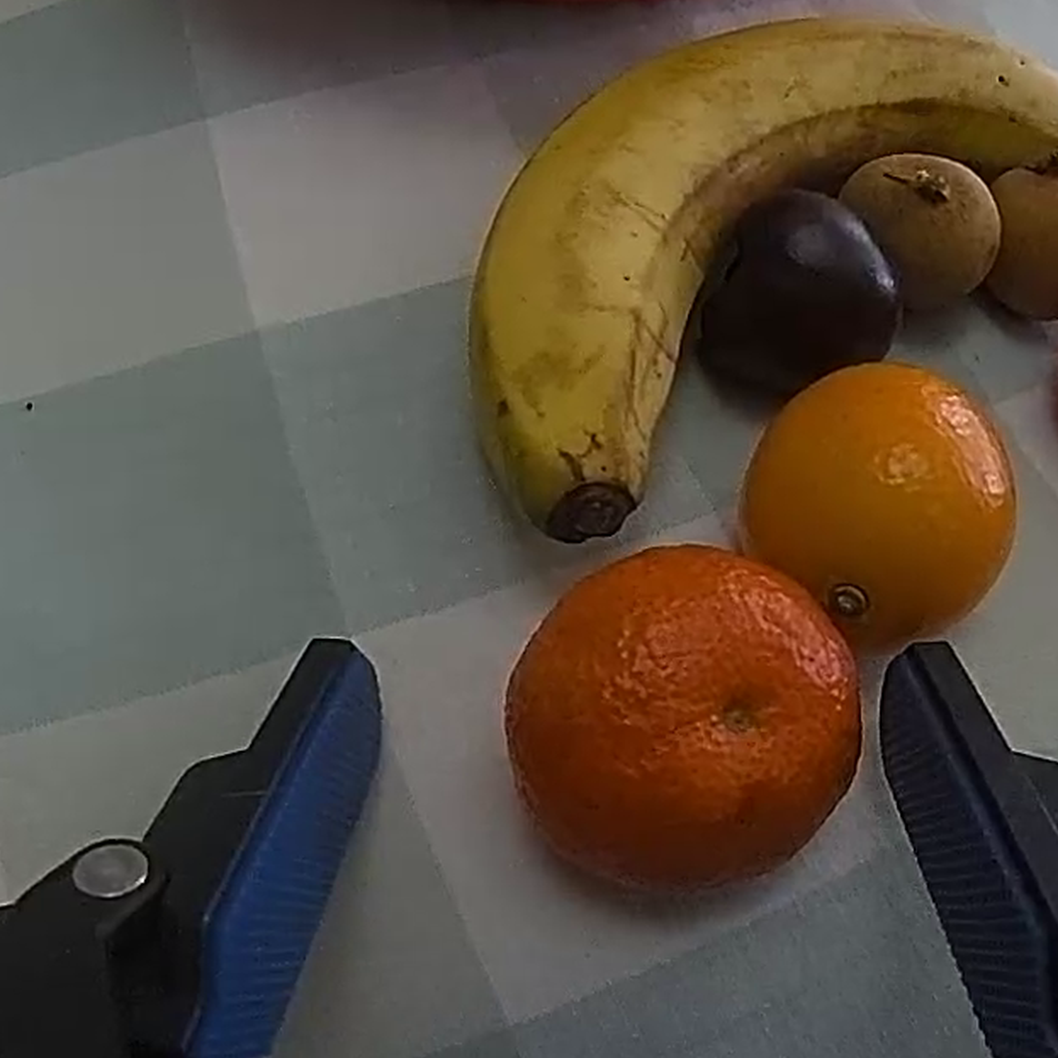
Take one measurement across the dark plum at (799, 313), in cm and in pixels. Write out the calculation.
True size ≈ 3.1 cm
Opposite edges: (753, 397), (855, 215)
Size in pixels = sqrt((855 - 753)^2 + (397 - 215)^2) = 209 px
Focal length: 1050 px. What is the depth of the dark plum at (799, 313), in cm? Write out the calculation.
Distance = focal length * true size / size in pixels = 1050 * 3.1 / 209 = 15.6 cm
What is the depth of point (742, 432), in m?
0.156
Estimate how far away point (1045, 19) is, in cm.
23.7
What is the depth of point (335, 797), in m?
0.100
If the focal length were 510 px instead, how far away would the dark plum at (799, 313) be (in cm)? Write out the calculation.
Distance = focal length * true size / size in pixels = 510 * 3.1 / 209 = 7.6 cm
